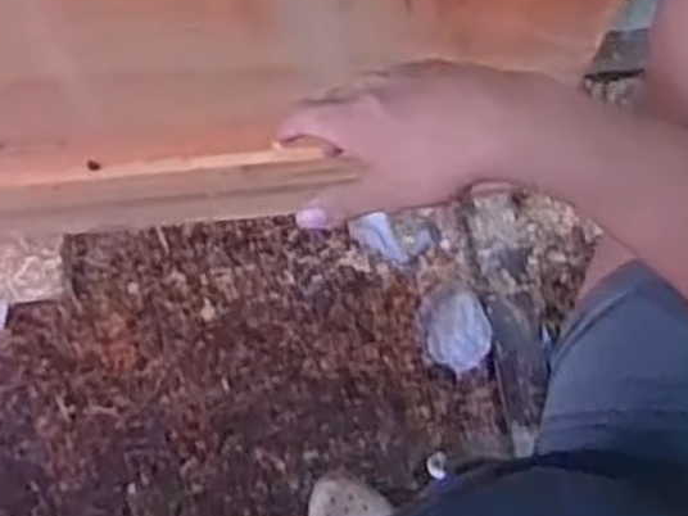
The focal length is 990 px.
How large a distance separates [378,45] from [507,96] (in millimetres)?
493

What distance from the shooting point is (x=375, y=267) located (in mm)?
1556

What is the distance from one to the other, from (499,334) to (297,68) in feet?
2.227

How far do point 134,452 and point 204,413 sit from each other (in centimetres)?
11.9

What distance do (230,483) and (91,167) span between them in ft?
2.049

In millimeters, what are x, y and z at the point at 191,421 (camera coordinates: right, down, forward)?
(-232, 250, 1540)

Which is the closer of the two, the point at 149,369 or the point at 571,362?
the point at 571,362

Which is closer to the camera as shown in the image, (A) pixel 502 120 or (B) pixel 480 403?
(A) pixel 502 120

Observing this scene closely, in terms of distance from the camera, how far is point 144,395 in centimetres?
154.3

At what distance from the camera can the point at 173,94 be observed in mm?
993

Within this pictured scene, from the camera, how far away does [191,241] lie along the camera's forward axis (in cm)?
158.5

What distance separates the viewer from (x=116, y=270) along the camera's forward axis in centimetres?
155.8

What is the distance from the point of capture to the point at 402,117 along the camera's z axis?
1.476 feet

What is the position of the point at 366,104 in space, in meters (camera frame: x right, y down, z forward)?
(0.011, -0.074, 0.474)

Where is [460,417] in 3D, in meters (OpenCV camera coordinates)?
(0.178, 0.245, 1.517)

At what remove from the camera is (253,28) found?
0.895 metres

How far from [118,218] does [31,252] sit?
0.456 feet

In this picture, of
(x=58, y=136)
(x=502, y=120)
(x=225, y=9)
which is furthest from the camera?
(x=58, y=136)

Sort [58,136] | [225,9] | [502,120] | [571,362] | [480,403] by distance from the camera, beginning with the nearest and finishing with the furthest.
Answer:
1. [502,120]
2. [571,362]
3. [225,9]
4. [58,136]
5. [480,403]

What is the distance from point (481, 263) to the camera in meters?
1.505

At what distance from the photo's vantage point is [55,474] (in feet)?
5.051

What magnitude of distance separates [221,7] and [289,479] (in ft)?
2.860

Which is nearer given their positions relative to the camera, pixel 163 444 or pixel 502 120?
pixel 502 120
